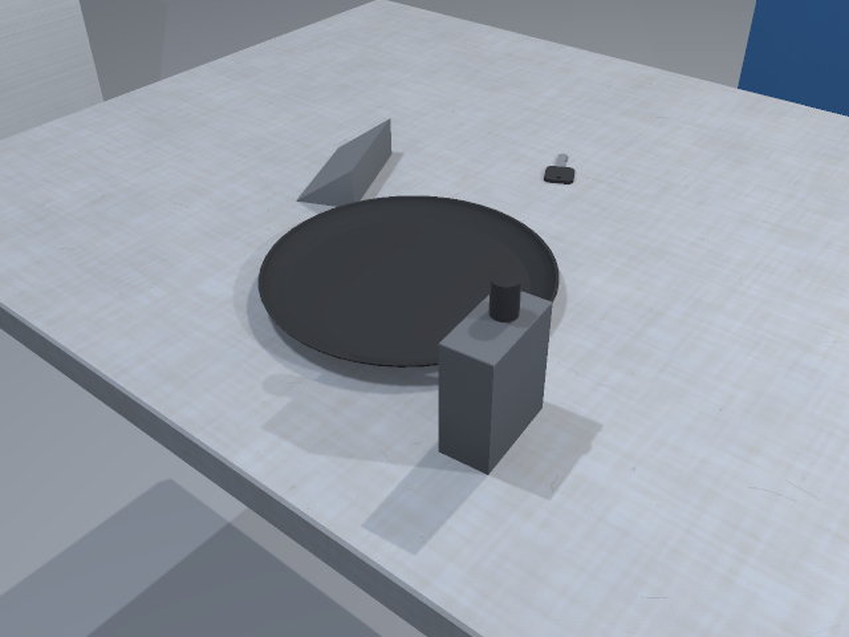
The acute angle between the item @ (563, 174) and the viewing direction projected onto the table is 13°.
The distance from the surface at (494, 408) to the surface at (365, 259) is 22cm.
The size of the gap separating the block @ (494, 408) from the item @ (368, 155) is 24cm.
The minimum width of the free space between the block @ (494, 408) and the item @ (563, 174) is 26cm.
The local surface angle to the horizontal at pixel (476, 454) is 90°.
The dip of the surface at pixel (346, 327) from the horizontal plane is 0°.
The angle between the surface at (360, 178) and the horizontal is 90°.
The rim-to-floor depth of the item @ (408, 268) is 1cm.
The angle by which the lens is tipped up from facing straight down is 53°.
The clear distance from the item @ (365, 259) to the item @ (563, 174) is 9cm.
